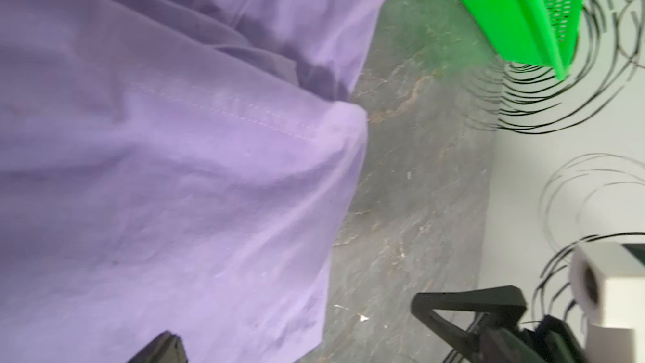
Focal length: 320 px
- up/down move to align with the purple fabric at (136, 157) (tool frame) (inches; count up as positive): 1.3
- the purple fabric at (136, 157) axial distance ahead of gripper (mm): 52
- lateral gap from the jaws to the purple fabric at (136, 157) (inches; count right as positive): -3.0
